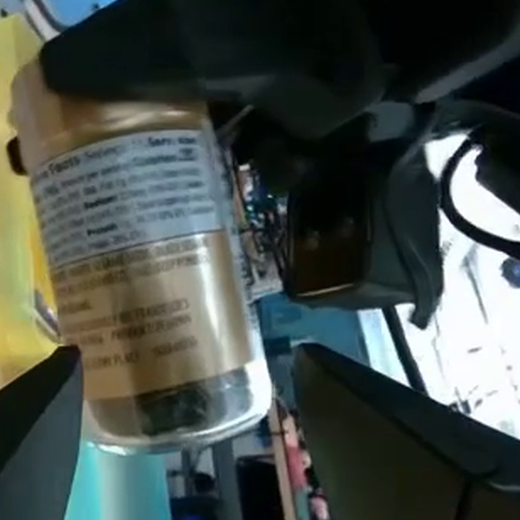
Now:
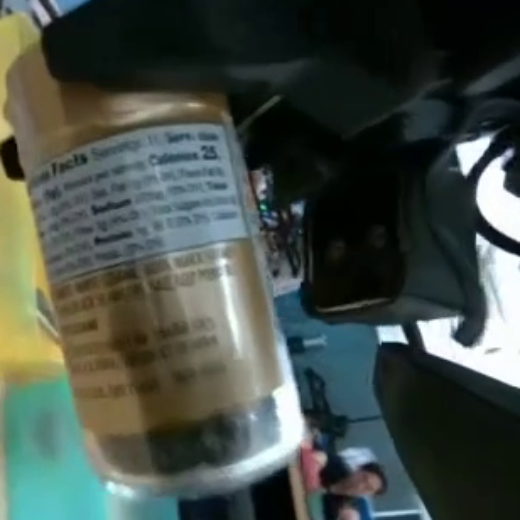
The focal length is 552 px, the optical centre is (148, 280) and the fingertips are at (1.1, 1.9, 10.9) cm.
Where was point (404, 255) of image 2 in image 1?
[369, 245]
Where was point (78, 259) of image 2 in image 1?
[73, 247]
